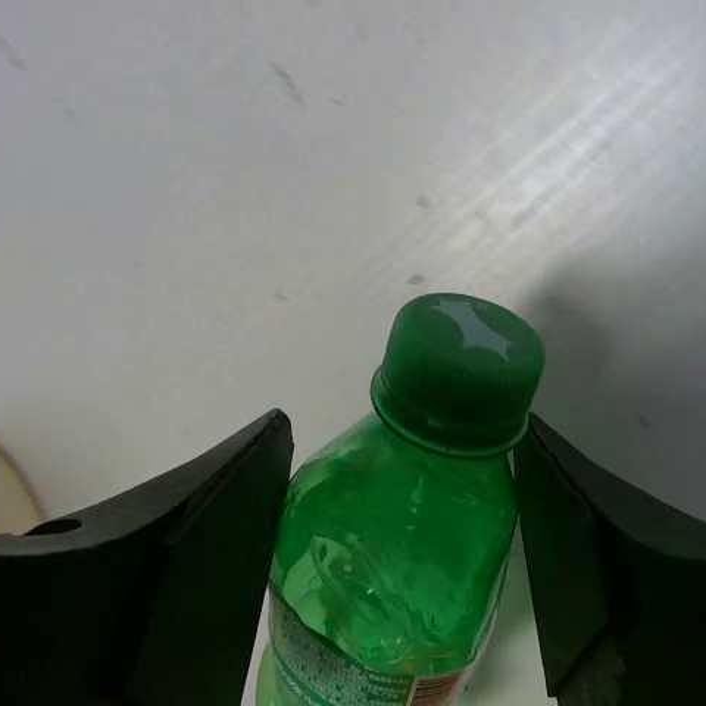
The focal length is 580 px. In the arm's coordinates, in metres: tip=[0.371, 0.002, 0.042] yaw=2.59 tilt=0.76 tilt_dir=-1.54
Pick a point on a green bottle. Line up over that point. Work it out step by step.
Green bottle: at (396, 528)
Spot straight below the gripper: (404, 425)
Gap right in the image ≈ 0.018 m
Gap up in the image ≈ -0.006 m
Image right, in the arm's axes = (cos(yaw), sin(yaw)) = (cos(2.59), sin(2.59)) = (-0.852, 0.524)
Image up, in the arm's axes = (-sin(yaw), cos(yaw)) = (-0.524, -0.852)
Move = gap right × image right + gap up × image up = 0.018 × (-0.852, 0.524) + (-0.006) × (-0.524, -0.852) = (-0.012, 0.015) m
New position = tip + move = (0.371, 0.002) + (-0.012, 0.015) = (0.359, 0.017) m
Length of the move = √((-0.012)² + 0.015²) = 0.019 m
Lined up already (within 0.02 m)? 0.019 < 0.02, so yes
